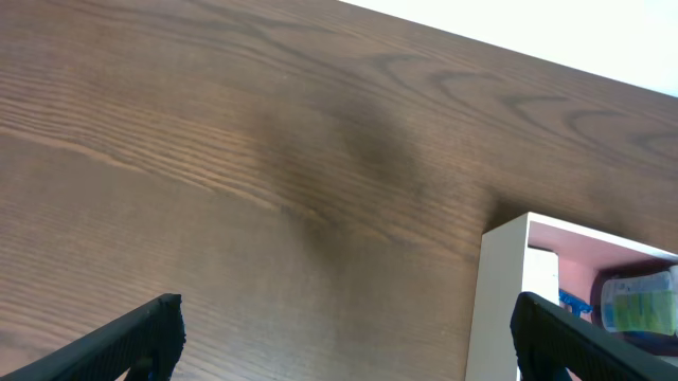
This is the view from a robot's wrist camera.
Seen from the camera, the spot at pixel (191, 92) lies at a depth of 441 mm.
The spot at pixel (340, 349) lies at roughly 351 mm from the camera.
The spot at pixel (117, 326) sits 75 mm from the camera.
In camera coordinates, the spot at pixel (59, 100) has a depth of 418 mm.
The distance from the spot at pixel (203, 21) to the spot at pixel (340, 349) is 470 mm.
